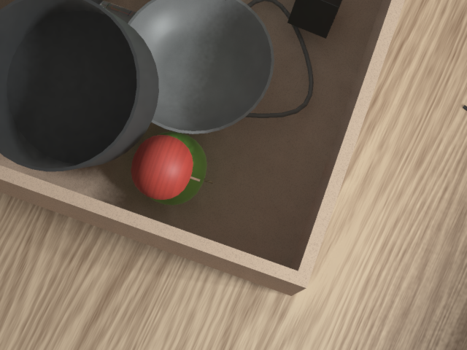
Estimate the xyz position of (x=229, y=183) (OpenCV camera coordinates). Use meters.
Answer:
(-0.005, 0.009, 1.085)

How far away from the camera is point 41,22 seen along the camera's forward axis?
3.290 feet

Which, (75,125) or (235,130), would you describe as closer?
(75,125)

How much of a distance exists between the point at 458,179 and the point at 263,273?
1.107ft

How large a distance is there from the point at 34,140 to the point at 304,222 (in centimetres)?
30.9

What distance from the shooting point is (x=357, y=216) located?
42.62 inches

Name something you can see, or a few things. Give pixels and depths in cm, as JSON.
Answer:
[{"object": "bowl", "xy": [206, 61], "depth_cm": 105.2}]

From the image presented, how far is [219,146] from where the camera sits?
109.1 centimetres

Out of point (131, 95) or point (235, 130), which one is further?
point (235, 130)

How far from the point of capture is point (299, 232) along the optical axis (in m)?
1.077

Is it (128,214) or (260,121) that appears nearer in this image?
(128,214)

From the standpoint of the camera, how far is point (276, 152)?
1.091 metres

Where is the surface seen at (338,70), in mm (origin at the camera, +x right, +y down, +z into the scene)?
(120, -120, 1106)

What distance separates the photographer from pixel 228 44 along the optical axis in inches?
41.62

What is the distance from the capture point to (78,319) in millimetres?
1064

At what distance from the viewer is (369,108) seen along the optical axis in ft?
3.615

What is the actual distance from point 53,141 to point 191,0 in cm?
21.4

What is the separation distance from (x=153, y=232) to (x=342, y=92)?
1.129 feet
